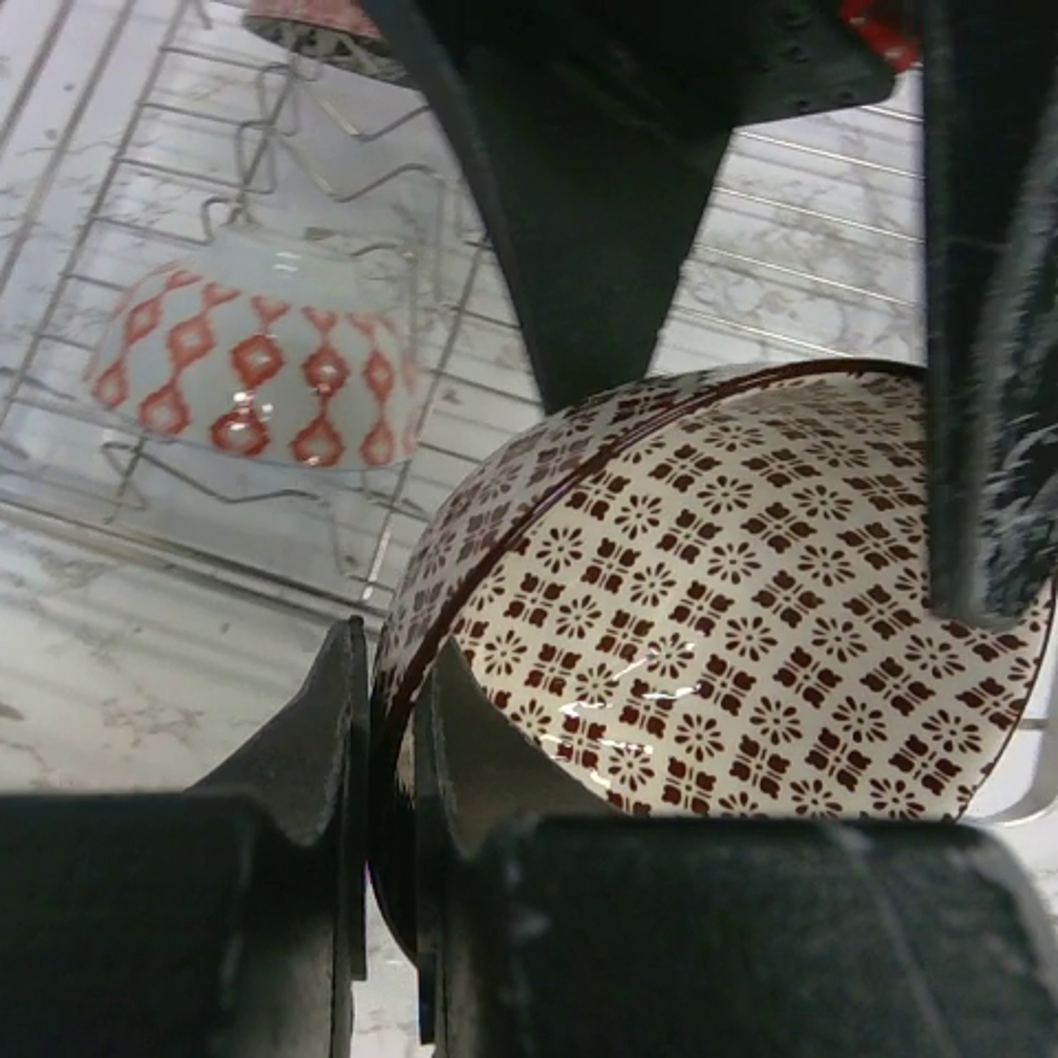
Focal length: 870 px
Query: is the red-and-white flower-patterned bowl at (254, 347) thinner than 1.7 inches across
Result: no
Query: Please report the distance between the lens and the red-and-white flower-patterned bowl at (254, 347). [inches]
Result: around 9.9 inches
